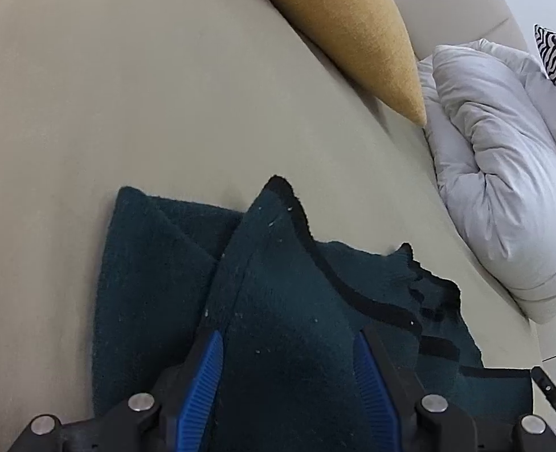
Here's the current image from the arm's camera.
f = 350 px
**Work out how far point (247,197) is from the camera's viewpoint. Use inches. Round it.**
Estimated at 7 inches.

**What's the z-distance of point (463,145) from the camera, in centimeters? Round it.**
It's about 62 centimeters away.

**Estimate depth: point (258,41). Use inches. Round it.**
The depth is 11 inches.

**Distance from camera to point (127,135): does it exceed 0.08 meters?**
yes

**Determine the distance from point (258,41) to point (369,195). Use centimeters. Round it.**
My estimate is 17 centimeters.

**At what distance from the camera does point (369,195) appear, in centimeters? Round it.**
About 30 centimeters.

